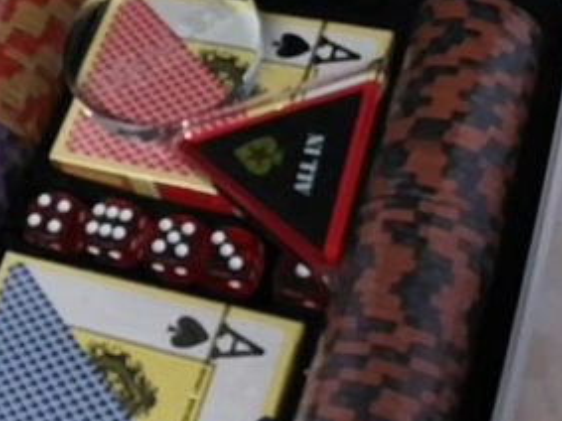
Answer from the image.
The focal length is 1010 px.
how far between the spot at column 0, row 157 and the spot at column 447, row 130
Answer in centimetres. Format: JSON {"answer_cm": 12.9}
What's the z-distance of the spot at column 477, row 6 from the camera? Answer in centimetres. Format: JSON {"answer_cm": 28.2}
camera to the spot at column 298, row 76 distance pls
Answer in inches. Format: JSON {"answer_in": 11.8}
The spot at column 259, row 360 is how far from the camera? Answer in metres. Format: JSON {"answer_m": 0.262}
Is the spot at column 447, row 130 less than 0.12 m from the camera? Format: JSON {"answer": false}
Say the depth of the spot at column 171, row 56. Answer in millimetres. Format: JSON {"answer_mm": 306}
